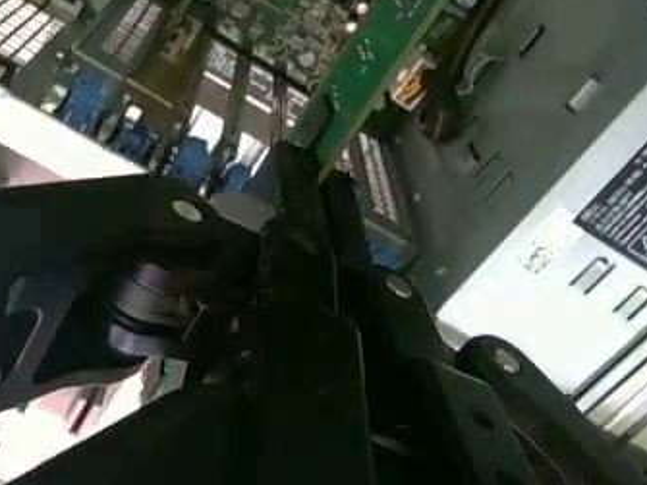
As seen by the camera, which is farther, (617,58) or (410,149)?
(410,149)

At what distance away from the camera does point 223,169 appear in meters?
0.274

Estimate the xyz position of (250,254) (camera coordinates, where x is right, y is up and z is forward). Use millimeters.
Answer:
(-12, -2, 125)

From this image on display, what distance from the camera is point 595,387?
0.287 metres

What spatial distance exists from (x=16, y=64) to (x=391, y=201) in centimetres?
15.8

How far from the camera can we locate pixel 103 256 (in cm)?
9.9

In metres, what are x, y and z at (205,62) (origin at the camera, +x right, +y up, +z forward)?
(-0.051, 0.078, 0.327)

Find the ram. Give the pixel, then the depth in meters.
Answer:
(406, 8), 0.164 meters

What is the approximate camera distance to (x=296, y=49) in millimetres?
369

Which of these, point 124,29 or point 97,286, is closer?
point 97,286

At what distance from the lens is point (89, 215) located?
0.102 metres

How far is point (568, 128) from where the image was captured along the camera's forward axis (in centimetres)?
25.9

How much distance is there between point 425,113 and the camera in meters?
0.339

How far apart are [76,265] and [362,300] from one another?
57 mm

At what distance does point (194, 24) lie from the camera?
32.8cm

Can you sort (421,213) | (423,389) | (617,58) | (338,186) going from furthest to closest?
(421,213) → (617,58) → (338,186) → (423,389)

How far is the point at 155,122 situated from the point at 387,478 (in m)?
0.203
